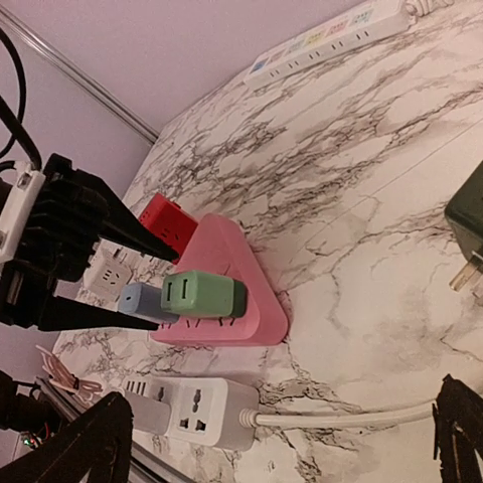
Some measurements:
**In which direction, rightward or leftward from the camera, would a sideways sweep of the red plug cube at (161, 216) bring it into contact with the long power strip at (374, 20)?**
rightward

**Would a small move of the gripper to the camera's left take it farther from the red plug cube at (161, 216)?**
no

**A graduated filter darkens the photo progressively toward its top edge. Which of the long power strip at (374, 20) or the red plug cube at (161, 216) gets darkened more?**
the long power strip

